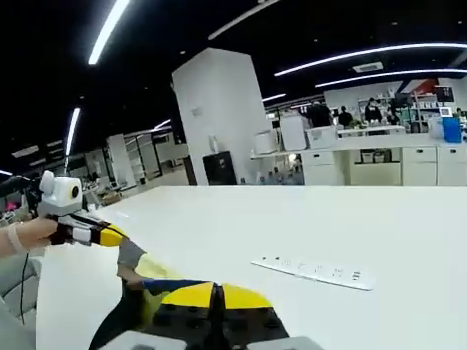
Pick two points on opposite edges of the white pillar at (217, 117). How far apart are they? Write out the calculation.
True size ≈ 137.0 cm
Endpoints: (183, 125), (263, 107)
Apparent size = √((263 − 183)² + (125 − 107)²) = 82 px
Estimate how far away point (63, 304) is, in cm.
39.5
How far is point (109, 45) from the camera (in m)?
2.099
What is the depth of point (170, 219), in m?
0.955
